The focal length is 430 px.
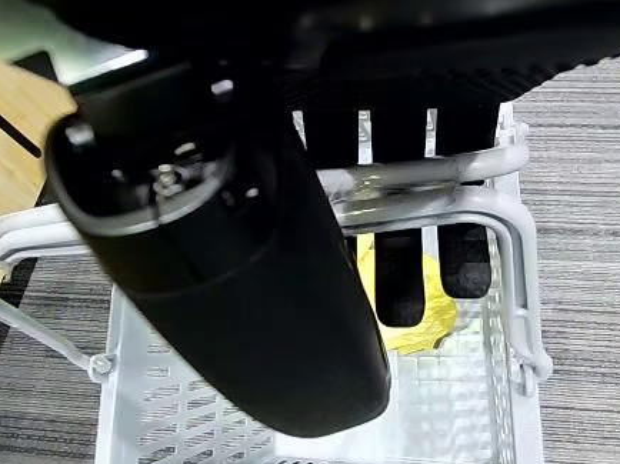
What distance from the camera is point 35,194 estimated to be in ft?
2.441

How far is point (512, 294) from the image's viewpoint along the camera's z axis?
0.137 metres

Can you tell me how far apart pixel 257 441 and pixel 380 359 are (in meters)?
0.367

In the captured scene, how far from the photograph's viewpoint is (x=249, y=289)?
69mm

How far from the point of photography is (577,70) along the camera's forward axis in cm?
81.1

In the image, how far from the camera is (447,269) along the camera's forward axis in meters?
0.130

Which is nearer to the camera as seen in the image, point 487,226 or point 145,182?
point 145,182

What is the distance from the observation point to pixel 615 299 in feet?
1.966

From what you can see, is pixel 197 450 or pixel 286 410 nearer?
pixel 286 410

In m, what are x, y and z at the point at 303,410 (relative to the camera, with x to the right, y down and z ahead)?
(-0.001, 0.042, 0.100)

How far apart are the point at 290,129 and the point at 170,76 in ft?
0.061

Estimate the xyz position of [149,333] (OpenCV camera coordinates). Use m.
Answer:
(-0.117, 0.075, 0.331)

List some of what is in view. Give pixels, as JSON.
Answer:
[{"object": "basket handle", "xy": [422, 180]}]

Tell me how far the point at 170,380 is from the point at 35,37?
1.081 ft

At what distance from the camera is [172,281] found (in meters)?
0.066

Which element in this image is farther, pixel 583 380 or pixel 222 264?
pixel 583 380

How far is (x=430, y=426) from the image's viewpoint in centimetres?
47.2
